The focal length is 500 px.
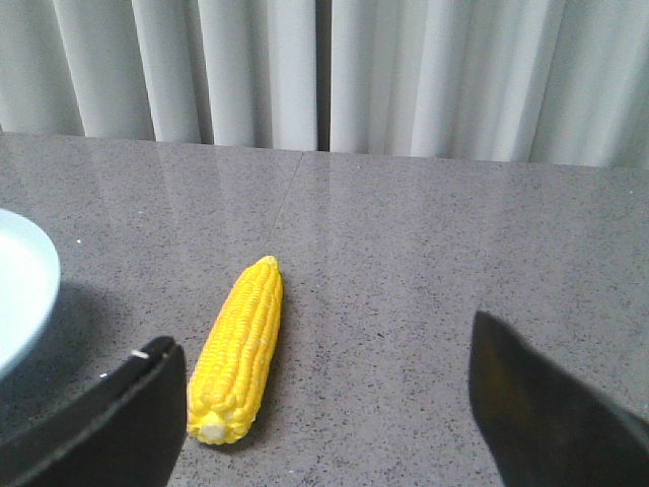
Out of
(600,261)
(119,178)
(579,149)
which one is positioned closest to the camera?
(600,261)

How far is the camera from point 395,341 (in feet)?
1.313

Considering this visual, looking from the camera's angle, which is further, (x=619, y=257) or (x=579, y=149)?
(x=579, y=149)

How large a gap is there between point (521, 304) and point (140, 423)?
40.6 cm

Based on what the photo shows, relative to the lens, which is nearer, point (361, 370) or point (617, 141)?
point (361, 370)

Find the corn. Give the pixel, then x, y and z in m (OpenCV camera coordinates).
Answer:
(238, 350), at (-0.053, 0.077, 0.324)

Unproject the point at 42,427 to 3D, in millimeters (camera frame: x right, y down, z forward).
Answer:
(-43, 30, 77)

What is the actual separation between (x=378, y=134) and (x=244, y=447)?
498 mm

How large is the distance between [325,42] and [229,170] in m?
0.210

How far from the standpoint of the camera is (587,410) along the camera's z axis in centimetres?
7.8

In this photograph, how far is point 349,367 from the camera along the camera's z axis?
14.83 inches

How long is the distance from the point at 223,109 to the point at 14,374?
44.7cm

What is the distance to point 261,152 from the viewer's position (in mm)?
709

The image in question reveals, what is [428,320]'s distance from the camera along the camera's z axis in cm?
42.1

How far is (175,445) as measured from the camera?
107 mm

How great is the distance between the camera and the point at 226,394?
0.299 meters

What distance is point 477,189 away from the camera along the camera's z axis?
618mm

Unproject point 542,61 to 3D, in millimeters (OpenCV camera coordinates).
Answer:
(272, -210, 622)
